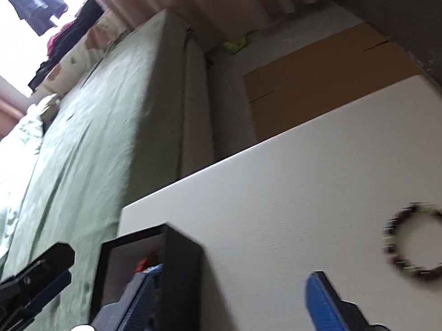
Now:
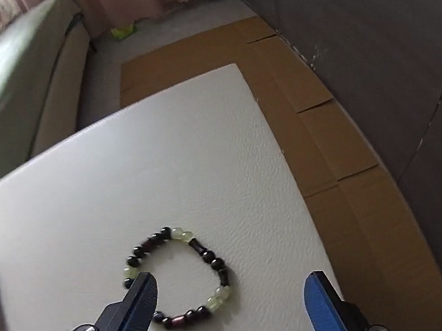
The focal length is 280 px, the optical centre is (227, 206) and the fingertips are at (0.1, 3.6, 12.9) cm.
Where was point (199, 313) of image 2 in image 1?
out of view
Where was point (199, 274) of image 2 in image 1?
out of view
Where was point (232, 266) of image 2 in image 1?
out of view
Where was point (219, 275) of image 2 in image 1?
out of view
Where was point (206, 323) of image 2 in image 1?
out of view
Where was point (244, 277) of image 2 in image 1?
out of view
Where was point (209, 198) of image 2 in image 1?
[439, 180]
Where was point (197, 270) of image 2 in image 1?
[440, 233]
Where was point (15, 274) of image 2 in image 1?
[240, 257]
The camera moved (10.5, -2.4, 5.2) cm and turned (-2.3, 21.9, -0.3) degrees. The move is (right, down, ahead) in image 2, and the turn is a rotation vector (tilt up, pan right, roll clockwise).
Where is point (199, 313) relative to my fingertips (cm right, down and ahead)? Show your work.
Same point in image 1: out of view, so can't triangulate
Depth: about 14.2 cm
Right of the camera: about -1.5 cm
Down from the camera: about 5.8 cm
Offset = (right, down, depth) - fingertips = (-1.5, 5.8, 14.2) - (0.1, 3.6, 12.9) = (-1.6, 2.2, 1.3) cm
Between the fingers? no
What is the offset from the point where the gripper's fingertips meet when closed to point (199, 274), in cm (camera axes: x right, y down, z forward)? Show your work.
Same point in image 1: out of view, so can't triangulate
Depth: about 15.8 cm
Right of the camera = (x - centre x) * depth / focal length = (199 - 227) * 15.8 / 280 = -1.6 cm
Down from the camera = (y - centre y) * depth / focal length = (274 - 206) * 15.8 / 280 = 3.8 cm
Offset = (right, down, depth) - fingertips = (-1.6, 3.8, 15.8) - (0.1, 3.6, 12.9) = (-1.7, 0.2, 2.9) cm
Between the fingers? no
